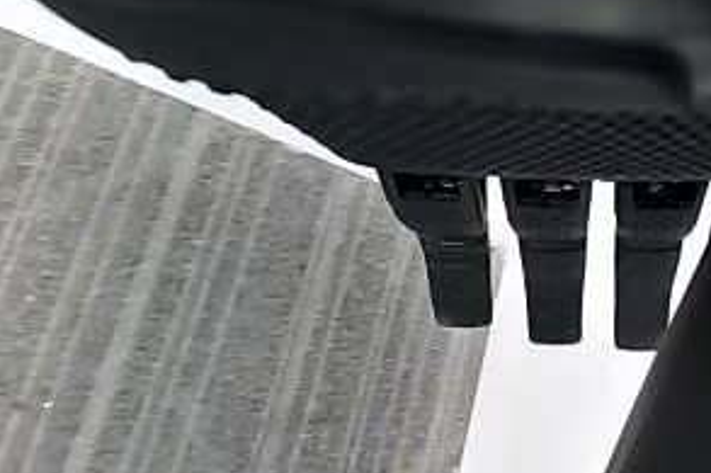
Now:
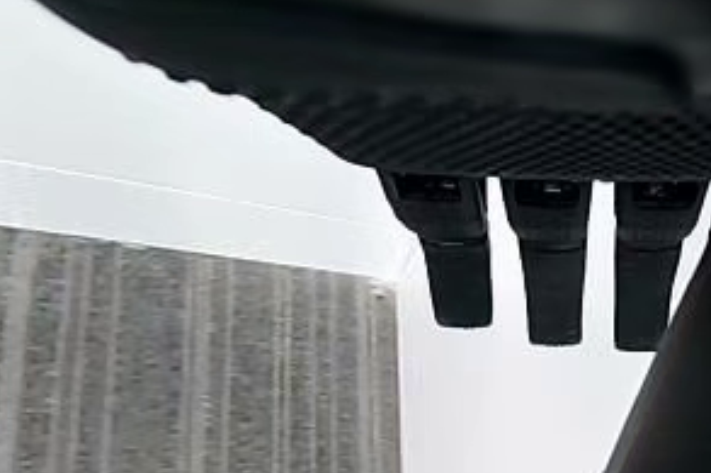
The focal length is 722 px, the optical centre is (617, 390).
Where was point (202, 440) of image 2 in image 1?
[307, 336]
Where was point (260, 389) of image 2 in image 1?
[368, 304]
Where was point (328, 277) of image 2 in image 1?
hidden
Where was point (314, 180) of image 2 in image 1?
hidden
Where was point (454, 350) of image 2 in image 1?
hidden
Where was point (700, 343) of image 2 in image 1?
on the gripper
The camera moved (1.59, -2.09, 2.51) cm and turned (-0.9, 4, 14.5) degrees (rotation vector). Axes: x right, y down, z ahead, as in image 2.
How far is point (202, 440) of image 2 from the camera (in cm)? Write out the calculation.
Same point in image 1: (307, 336)
Lens distortion: small
Corrected for the turn = (307, 336) rotated by (0.9, -4, -14.5) degrees = (240, 411)
Shift in x = 240 − 202 = 38 px
Pixels from centre = 240 − 617 = -377 px
Depth = (focal length × move right − pixels from centre × move ahead) / shift = (722 × 1.59 − (-377) × 2.51) / 38 = (1147.98 − (-946.27)) / 38 = 2094.25 / 38 = 55.1 cm
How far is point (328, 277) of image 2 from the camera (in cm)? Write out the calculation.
Same point in image 1: hidden, so can't triangulate
Estimated depth ≈ 63.0 cm
